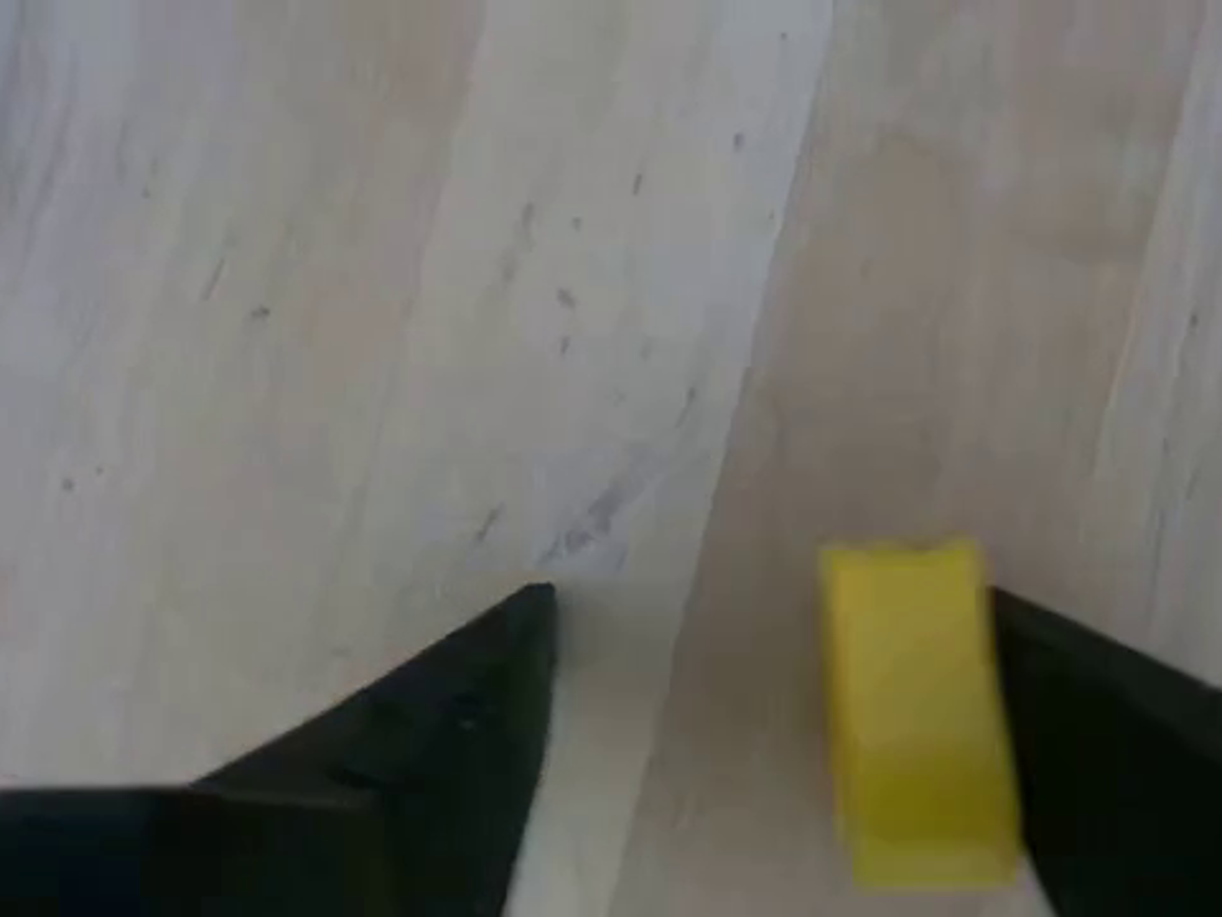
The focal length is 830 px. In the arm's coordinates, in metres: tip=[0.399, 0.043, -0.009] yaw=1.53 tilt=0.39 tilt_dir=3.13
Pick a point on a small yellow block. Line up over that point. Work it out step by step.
Small yellow block: at (912, 719)
Spot straight below the gripper: (752, 611)
Gap right in the picture ~ 0.014 m
Gap up in the picture ~ -0.007 m
Picture right, in the arm's axes = (cos(yaw), sin(yaw)) = (cos(1.53), sin(1.53)) = (0.041, 0.999)
Picture up, in the arm's axes = (-sin(yaw), cos(yaw)) = (-0.999, 0.041)
Move = gap right * picture right + gap up * picture up = 0.014 * (0.041, 0.999) + (-0.007) * (-0.999, 0.041) = (0.008, 0.014) m
Goal = tip + move = (0.399, 0.043) + (0.008, 0.014) = (0.407, 0.057) m
Distance to move = sqrt(0.008**2 + 0.014**2) = 0.016 m
Lined up before moving (within 0.02 m)? 0.016 < 0.02, so yes
